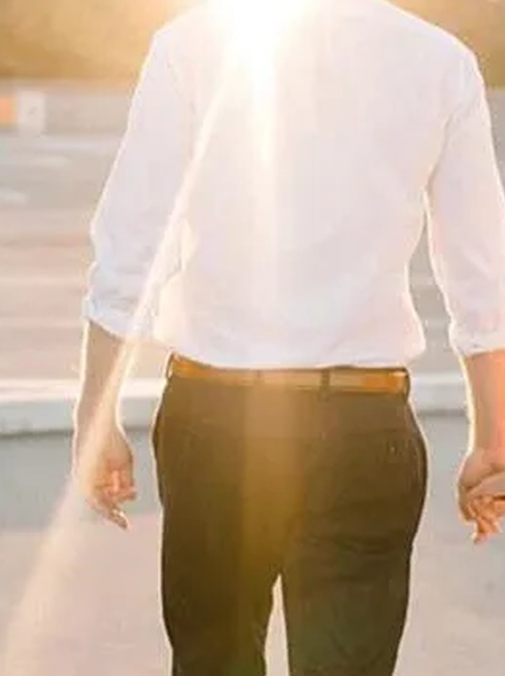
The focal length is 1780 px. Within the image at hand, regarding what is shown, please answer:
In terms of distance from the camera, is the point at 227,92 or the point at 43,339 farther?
the point at 43,339

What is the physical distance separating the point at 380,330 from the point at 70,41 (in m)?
53.9

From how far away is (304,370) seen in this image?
296cm

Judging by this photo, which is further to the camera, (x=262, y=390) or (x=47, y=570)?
(x=47, y=570)

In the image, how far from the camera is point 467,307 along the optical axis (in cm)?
309

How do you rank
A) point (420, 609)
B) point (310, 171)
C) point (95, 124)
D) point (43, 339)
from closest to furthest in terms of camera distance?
point (310, 171)
point (420, 609)
point (43, 339)
point (95, 124)

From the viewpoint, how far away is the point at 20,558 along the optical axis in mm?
6362

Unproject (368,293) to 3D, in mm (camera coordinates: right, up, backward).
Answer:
(194, 74, -2973)

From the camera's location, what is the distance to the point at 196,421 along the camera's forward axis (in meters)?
3.01

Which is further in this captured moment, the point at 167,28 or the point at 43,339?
the point at 43,339

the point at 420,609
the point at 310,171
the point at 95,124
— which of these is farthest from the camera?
the point at 95,124

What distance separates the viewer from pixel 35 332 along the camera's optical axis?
40.2ft

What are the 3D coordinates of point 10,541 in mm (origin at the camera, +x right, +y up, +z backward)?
(-875, -736, -6574)

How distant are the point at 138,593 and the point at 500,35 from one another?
204 ft

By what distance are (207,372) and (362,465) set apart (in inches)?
11.9

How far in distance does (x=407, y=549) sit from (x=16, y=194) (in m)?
22.7

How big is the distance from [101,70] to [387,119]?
53391mm

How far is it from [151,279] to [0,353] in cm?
835

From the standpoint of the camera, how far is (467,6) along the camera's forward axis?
6659 centimetres

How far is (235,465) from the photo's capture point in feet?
9.78

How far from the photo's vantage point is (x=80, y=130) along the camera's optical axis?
42.5 metres

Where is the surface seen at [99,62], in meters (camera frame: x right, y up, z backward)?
(-4.74, 8.54, -55.72)

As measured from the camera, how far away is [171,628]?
10.4 ft
